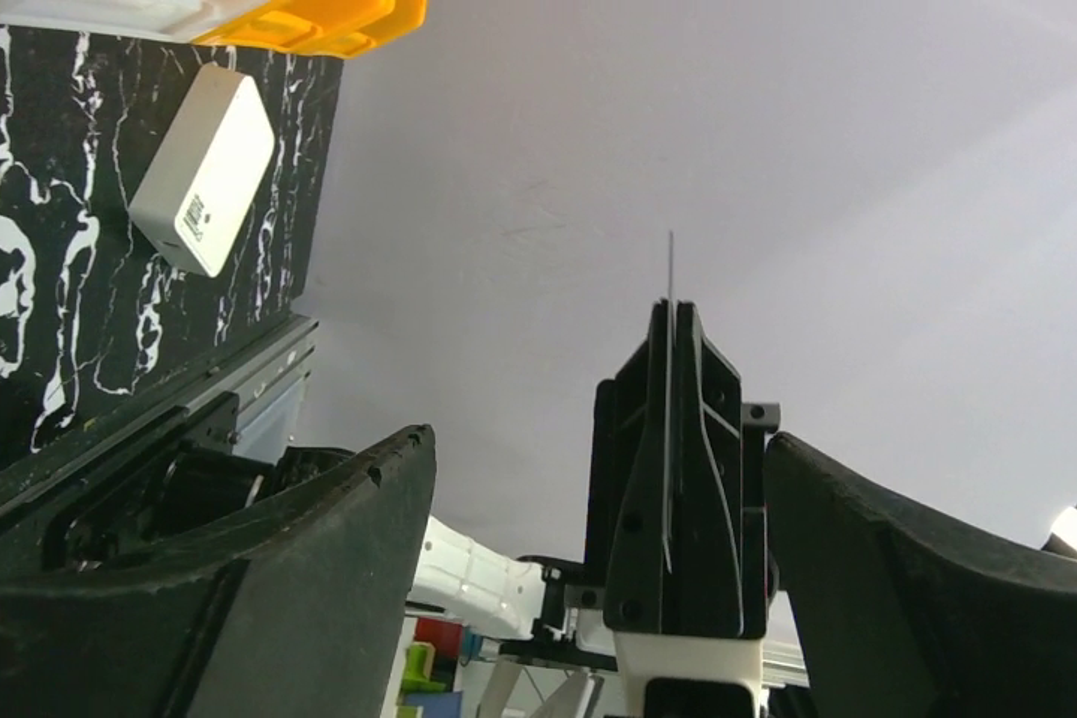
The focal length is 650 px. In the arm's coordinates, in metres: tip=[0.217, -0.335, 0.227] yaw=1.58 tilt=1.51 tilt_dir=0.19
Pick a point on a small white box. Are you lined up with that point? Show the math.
Small white box: pixel (205, 168)
Where the gripper would land if it went straight down: left of the image
Gap right in the image ≈ -0.086 m (measured in the arm's xy plane; from this camera angle, the point appears right of the landing spot)
Gap up in the image ≈ -0.221 m
Image right, in the arm's axes = (cos(yaw), sin(yaw)) = (cos(1.58), sin(1.58)) = (-0.009, 1.000)
Image up, in the arm's axes = (-sin(yaw), cos(yaw)) = (-1.000, -0.009)
Move = gap right * image right + gap up * image up = -0.086 * (-0.009, 1.000) + (-0.221) * (-1.000, -0.009) = (0.222, -0.084) m
Goal = tip + move = (0.217, -0.335) + (0.222, -0.084) = (0.439, -0.419) m
Length of the move = sqrt(0.222^2 + (-0.084)^2) = 0.237 m
Lined up (within 0.02 m)? 0.237 >= 0.02, so no
